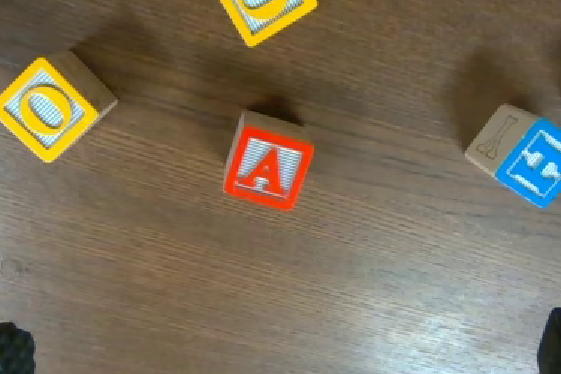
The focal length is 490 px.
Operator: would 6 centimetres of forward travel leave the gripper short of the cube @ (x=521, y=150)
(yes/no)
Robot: yes
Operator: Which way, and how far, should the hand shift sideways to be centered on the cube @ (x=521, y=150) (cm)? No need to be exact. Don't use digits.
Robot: ten centimetres to the right
